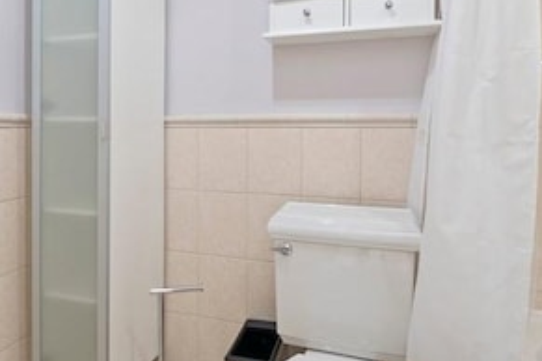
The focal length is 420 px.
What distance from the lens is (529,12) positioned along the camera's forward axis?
1.00 metres

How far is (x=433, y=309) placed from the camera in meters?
1.20

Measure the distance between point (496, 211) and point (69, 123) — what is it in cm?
128

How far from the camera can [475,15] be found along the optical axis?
1.09 metres

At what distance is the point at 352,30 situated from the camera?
1.36m

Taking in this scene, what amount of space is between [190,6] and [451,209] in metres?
1.18

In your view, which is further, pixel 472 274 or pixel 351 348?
pixel 351 348

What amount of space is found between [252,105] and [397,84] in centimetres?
52

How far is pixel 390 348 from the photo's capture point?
135 centimetres

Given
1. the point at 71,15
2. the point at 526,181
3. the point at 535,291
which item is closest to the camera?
the point at 526,181

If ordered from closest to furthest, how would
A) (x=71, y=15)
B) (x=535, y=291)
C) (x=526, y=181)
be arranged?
(x=526, y=181)
(x=71, y=15)
(x=535, y=291)

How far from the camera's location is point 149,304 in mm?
1659

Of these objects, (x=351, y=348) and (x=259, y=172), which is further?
(x=259, y=172)

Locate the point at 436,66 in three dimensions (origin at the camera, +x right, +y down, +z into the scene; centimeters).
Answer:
(47, -34, 125)

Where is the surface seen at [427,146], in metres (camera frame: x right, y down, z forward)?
(0.45, -0.12, 1.33)

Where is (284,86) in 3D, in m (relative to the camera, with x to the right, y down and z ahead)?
(0.04, -0.37, 1.58)

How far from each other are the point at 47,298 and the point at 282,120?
105 cm

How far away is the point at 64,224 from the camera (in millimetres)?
1425

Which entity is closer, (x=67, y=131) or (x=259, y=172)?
(x=67, y=131)

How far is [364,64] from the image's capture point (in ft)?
4.94

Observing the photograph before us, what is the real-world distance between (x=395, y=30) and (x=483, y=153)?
510 mm

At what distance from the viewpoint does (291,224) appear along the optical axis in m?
1.35

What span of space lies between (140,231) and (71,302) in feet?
1.06
